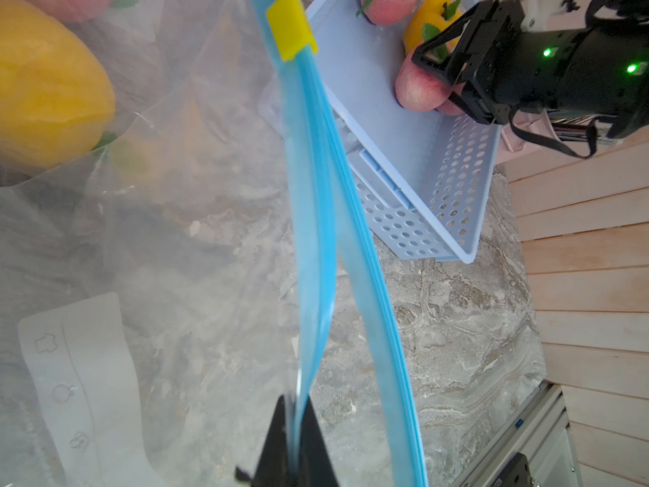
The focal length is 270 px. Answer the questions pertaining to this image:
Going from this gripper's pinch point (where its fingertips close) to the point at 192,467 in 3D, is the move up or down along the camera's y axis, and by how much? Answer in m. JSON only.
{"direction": "down", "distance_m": 0.098}

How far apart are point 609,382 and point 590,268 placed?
194 millimetres

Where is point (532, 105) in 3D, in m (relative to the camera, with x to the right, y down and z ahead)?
(0.179, -0.113, 0.264)

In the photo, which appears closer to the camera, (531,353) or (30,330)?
(30,330)

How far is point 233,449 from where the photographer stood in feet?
0.657

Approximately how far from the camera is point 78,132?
129 mm

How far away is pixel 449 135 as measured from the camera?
426 millimetres

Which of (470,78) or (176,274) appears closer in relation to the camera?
(176,274)

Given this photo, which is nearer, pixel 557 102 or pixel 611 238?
pixel 557 102

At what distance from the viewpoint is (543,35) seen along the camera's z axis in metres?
0.259

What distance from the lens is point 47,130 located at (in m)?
0.116

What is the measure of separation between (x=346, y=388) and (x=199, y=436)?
13.9cm

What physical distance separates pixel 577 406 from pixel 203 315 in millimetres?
726

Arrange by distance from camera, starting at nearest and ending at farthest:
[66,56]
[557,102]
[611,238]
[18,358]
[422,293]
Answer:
1. [66,56]
2. [18,358]
3. [557,102]
4. [422,293]
5. [611,238]

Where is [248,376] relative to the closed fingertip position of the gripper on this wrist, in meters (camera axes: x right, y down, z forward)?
(-0.052, 0.049, 0.121)

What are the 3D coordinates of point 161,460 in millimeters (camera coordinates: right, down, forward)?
(-111, 138, 171)

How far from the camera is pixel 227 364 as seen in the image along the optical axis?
0.677ft

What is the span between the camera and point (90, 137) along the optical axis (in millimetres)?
139

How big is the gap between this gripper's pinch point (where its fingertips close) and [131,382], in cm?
14.3

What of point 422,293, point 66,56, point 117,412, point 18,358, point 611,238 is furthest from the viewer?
point 611,238

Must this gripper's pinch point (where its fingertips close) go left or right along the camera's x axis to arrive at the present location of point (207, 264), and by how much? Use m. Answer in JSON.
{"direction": "left", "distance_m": 0.083}

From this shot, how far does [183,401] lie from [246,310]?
0.075m

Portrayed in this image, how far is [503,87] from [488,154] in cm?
9.0

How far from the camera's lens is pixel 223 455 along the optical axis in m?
0.195

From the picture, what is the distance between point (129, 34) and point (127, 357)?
8.65 inches

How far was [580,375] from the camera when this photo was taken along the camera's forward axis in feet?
1.852

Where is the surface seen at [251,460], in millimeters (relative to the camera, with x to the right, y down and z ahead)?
(-59, 160, 207)
